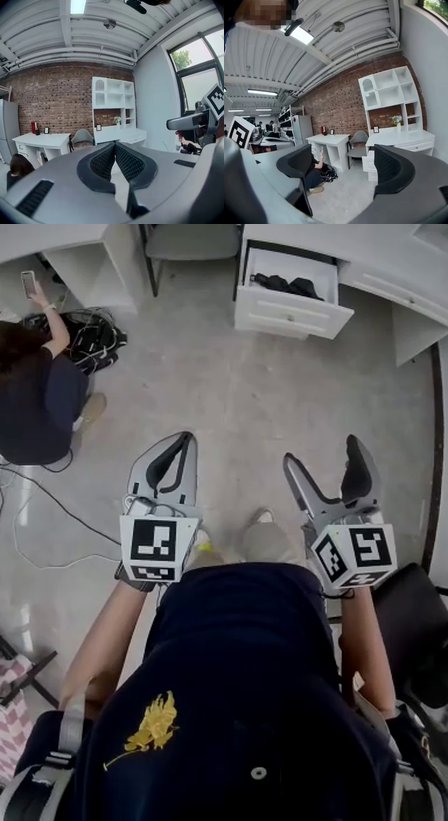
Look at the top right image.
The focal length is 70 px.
I'm wondering how far the spot at pixel (328, 97) is from the drawer at (369, 163). I need it in m. Roughly is fine. Leave out the unit. -> 1.9
I'm wondering how far the spot at pixel (359, 138) is from the spot at pixel (389, 156). I need it in m. Roughly is fine. Leave out the unit. -> 1.6
I'm wondering how far the spot at pixel (300, 120) is from the spot at pixel (312, 99). I need it in m. Roughly is fine. Leave out the unit. -> 0.9
I'm wondering how far the spot at pixel (371, 83) is from the spot at pixel (319, 133). I need it in m. Roughly is fine. Leave out the unit. -> 2.2
